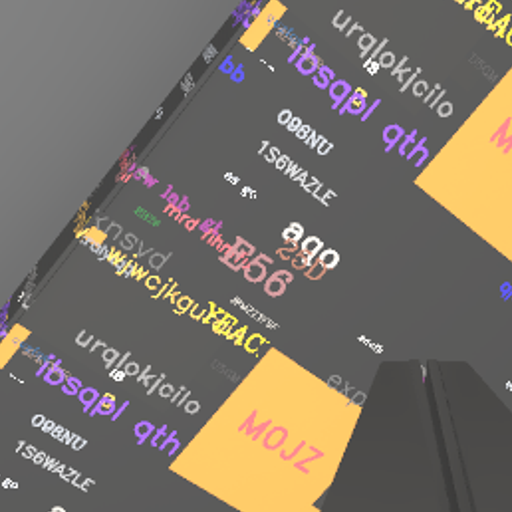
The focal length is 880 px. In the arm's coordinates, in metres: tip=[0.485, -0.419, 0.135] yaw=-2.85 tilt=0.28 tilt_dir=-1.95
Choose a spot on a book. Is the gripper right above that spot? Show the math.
Book: pixel (401, 199)
Going straight down, the gripper lands at: (309, 201)
Error right in the image ≈ 0.017 m
Error up in the image ≈ -0.001 m
Image right, in the arm's axes = (cos(yaw), sin(yaw)) = (cos(-2.85), sin(-2.85)) = (-0.958, -0.287)
Image up, in the arm's axes = (-sin(yaw), cos(yaw)) = (0.287, -0.958)
Move = error right · image right + error up · image up = 0.017 · (-0.958, -0.287) + (-0.001) · (0.287, -0.958) = (-0.017, -0.004) m
Goal = tip + move = (0.485, -0.419) + (-0.017, -0.004) = (0.468, -0.423) m
Distance to move = √((-0.017)² + (-0.004)²) = 0.017 m
Lined up (within 0.02 m)? 0.017 < 0.02, so yes
